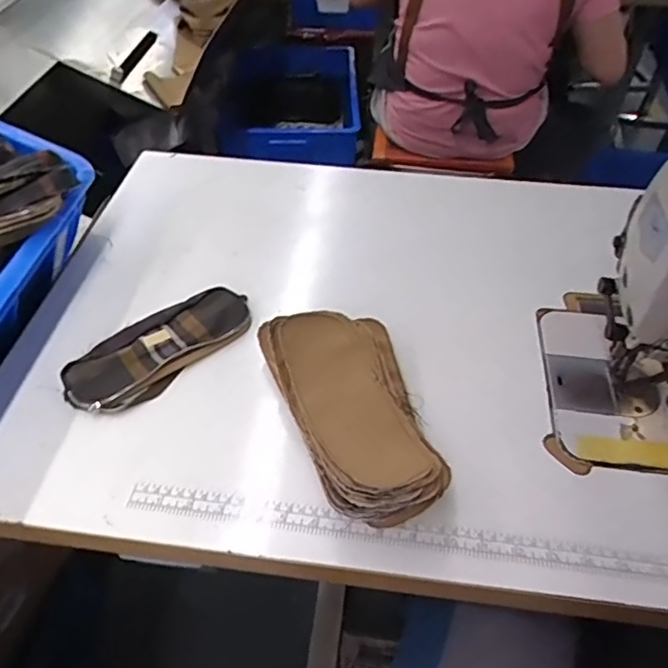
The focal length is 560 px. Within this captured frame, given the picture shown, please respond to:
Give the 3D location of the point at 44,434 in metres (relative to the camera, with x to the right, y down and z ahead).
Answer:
(-0.250, 0.087, 0.485)

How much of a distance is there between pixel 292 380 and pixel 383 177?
405 millimetres

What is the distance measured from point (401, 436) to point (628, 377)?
250 millimetres

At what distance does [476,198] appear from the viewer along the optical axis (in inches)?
31.25

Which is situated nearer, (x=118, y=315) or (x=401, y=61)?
(x=118, y=315)

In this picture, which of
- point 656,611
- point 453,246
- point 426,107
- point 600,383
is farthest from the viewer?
point 426,107

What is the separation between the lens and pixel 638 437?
1.601 ft

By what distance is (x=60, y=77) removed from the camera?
1247 mm

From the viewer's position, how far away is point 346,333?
0.51 meters

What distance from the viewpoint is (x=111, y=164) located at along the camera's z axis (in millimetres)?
1382

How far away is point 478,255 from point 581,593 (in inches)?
23.72

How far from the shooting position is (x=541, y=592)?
40.5 centimetres

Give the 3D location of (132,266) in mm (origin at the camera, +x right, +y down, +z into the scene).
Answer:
(-226, -75, 628)

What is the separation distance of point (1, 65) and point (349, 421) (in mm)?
1029

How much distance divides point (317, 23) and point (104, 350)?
1732 millimetres

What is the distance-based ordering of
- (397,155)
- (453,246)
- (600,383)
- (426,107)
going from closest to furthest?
(600,383) → (453,246) → (426,107) → (397,155)

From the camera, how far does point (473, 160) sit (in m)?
1.29

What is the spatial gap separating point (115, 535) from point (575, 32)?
4.016 feet

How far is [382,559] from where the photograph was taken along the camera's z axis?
1.372ft

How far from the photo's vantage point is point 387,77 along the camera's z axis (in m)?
1.25

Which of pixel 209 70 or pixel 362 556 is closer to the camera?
pixel 362 556

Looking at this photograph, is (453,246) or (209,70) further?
(209,70)

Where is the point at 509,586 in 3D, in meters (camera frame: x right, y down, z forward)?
(0.127, 0.183, 0.407)
